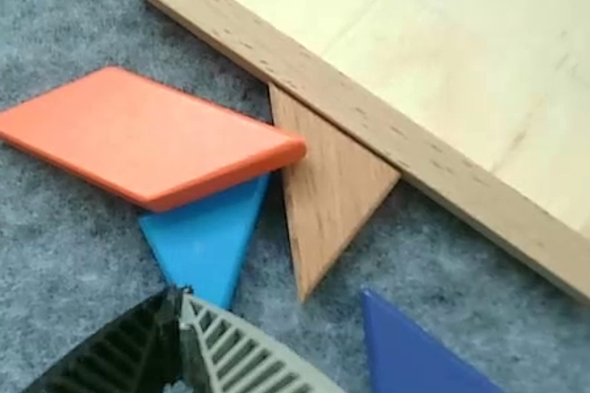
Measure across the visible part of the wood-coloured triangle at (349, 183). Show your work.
True span ≈ 2.3 cm
Endpoints: (284, 193), (398, 177)
Span in pixels = sqrt((398 - 284)^2 + (193 - 177)^2) = 115 px
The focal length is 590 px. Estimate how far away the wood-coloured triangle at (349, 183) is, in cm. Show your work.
Depth = focal length * true span / span in pixels = 590 * 2.3 / 115 = 11.8 cm
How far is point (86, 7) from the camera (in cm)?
14.1
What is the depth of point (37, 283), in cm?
13.9
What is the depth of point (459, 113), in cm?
12.4
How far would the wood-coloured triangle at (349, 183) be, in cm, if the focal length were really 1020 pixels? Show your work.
Depth = focal length * true span / span in pixels = 1020 * 2.3 / 115 = 20.4 cm
